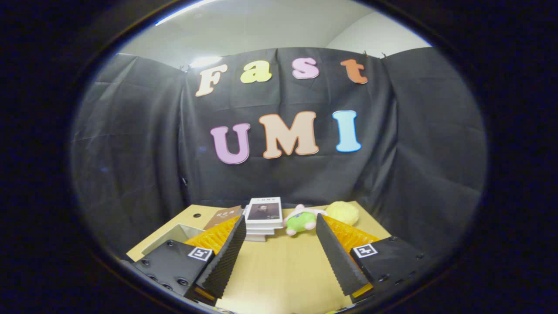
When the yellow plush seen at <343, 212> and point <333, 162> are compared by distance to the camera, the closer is the yellow plush seen at <343, 212>.
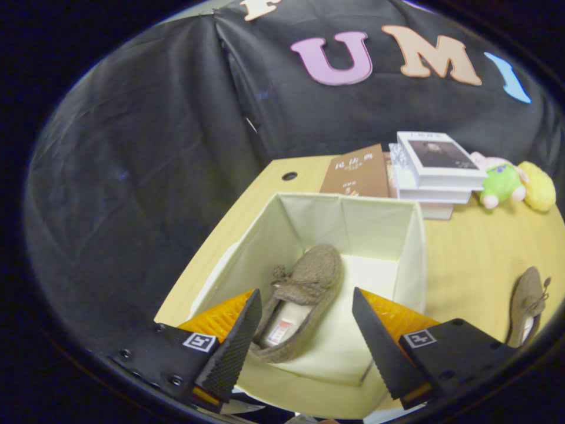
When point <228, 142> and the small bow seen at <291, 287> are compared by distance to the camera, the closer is the small bow seen at <291, 287>.
